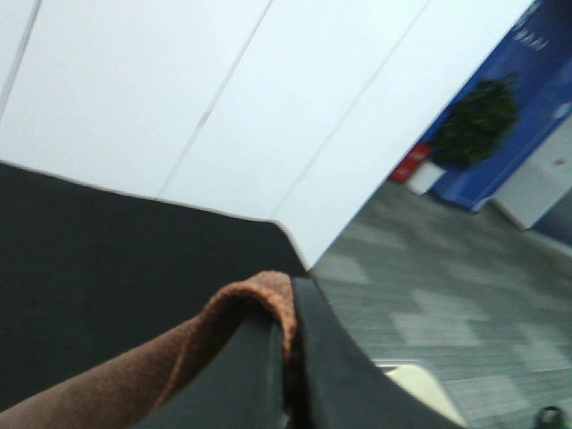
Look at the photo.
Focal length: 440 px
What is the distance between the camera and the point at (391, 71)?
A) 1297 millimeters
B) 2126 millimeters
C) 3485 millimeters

A) 1297 millimeters

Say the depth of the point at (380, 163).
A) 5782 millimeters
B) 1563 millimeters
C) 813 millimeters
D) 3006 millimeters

B) 1563 millimeters

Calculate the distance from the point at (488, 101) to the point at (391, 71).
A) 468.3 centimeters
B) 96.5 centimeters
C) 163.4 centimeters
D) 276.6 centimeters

A) 468.3 centimeters

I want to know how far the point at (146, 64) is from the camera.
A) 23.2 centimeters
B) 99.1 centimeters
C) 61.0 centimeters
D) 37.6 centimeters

B) 99.1 centimeters

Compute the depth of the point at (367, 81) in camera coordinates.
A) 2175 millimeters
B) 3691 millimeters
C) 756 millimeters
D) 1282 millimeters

D) 1282 millimeters

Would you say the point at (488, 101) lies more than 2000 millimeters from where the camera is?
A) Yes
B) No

A) Yes

